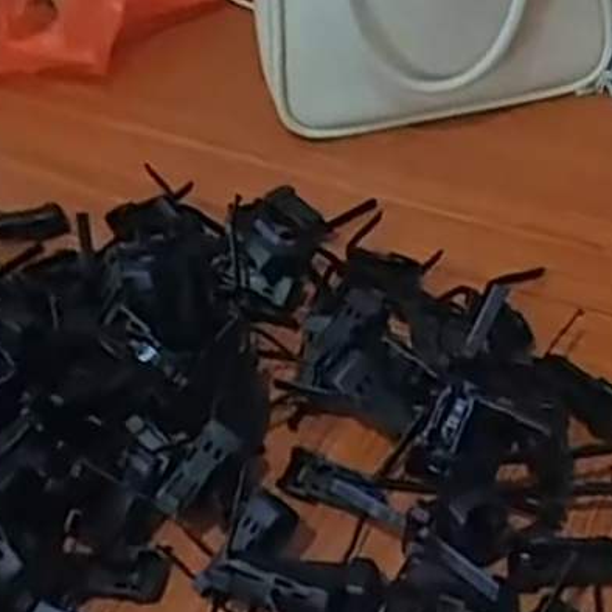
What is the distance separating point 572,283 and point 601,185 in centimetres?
9.3

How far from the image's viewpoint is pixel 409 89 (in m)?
0.600

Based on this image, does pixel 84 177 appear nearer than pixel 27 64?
Yes

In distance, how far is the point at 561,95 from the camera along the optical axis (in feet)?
2.079

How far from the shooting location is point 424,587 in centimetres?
37.2

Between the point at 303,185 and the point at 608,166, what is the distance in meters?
0.191

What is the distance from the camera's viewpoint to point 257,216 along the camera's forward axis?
0.580m

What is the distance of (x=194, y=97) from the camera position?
0.714 m

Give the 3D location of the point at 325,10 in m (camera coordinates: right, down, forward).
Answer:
(0.012, -0.177, 0.578)

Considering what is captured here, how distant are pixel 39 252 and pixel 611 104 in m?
0.380

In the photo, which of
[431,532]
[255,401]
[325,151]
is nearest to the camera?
[431,532]

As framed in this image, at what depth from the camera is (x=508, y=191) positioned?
56.8 centimetres

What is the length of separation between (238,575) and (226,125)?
0.383 metres

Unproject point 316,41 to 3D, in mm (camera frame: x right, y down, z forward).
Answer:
(7, -164, 599)

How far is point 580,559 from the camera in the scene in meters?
0.384

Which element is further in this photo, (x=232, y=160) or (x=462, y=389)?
(x=232, y=160)

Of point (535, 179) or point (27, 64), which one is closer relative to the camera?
point (535, 179)

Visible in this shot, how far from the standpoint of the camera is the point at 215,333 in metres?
0.490

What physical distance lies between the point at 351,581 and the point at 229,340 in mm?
160

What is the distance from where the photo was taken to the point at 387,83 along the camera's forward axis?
1.963 feet

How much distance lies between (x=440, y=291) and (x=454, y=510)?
165 millimetres

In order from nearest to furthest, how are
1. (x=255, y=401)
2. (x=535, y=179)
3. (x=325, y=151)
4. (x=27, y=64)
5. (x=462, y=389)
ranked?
(x=462, y=389)
(x=255, y=401)
(x=535, y=179)
(x=325, y=151)
(x=27, y=64)

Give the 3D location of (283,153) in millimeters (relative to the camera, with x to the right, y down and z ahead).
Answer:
(-14, -101, 643)
